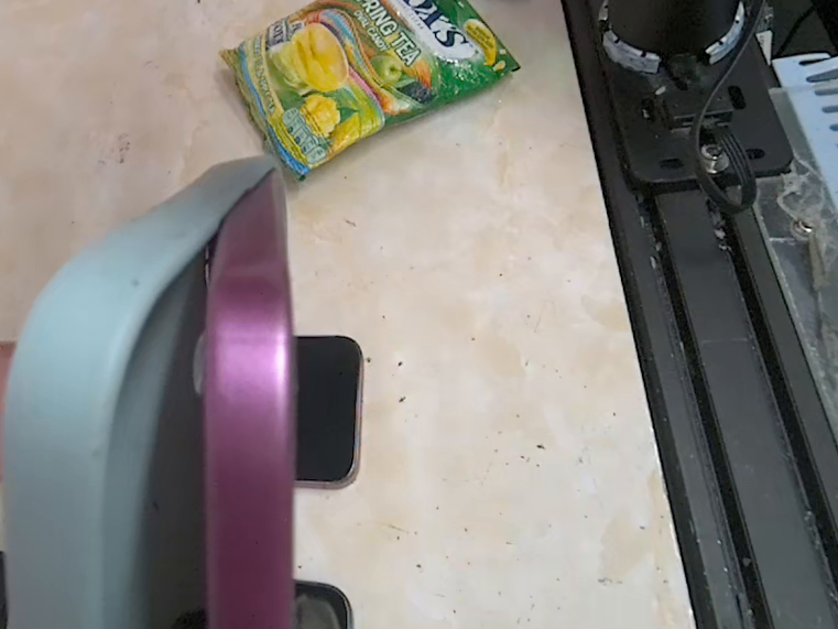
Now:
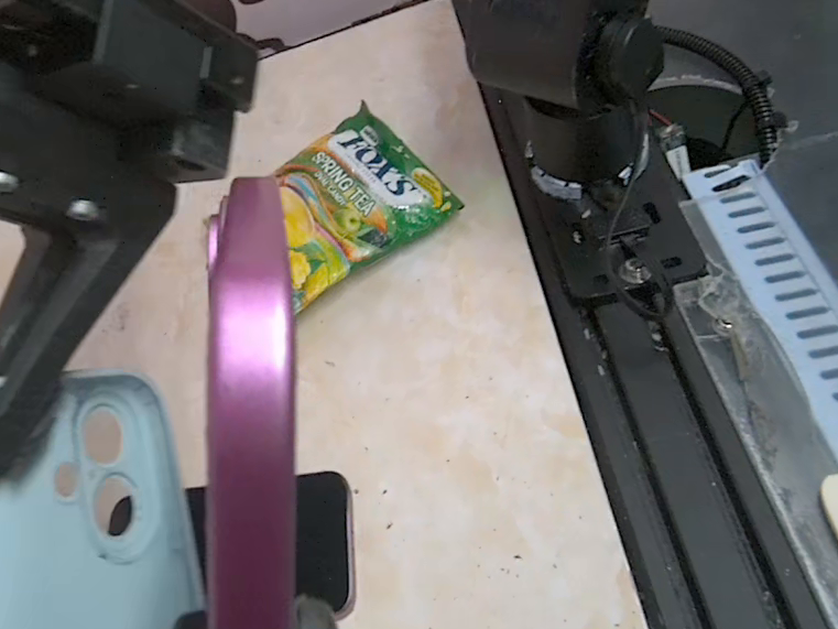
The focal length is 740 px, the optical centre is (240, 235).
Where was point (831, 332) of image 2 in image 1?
out of view
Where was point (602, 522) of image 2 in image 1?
[638, 421]
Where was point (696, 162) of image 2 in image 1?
[792, 46]
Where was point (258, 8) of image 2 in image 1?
out of view
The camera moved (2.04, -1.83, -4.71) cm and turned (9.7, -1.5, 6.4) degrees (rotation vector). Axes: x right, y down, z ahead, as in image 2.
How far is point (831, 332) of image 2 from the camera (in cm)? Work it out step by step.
Match in image 1: out of view, so can't triangulate
Depth ≈ 35.4 cm
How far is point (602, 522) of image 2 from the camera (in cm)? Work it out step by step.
Match in image 1: (638, 421)
Lens distortion: small, but non-square pixels can throw off triangulation
Depth ≈ 34.5 cm
